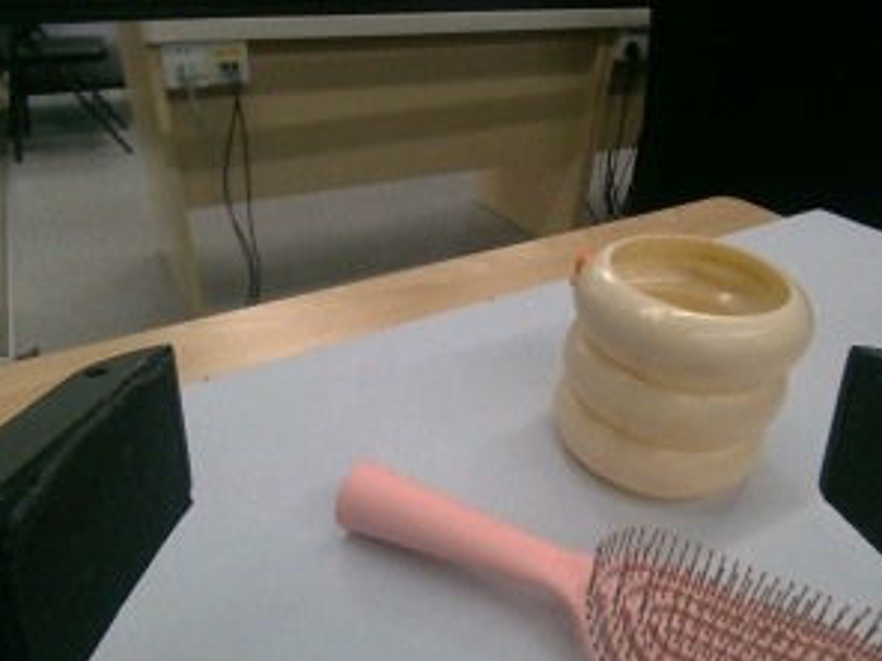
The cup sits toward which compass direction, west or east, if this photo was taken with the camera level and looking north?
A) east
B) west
A)
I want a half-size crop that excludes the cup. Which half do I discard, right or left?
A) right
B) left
A)
